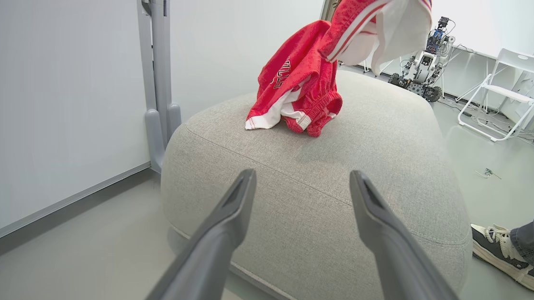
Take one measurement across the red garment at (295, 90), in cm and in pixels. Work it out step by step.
Actual size ≈ 16.5 cm
Opposite edges: (291, 129), (303, 27)
Size in the image = √((303 - 291)² + (129 - 27)²) = 103 px
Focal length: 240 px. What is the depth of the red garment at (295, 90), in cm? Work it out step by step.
Distance = focal length · actual size / size in the image = 240 · 16.5 / 103 = 38.4 cm
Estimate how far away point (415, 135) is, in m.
0.539
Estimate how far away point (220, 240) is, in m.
0.073
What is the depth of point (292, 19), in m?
1.065
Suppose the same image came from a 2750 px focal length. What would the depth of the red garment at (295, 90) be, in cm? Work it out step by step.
Distance = focal length · actual size / size in the image = 2750 · 16.5 / 103 = 440.5 cm
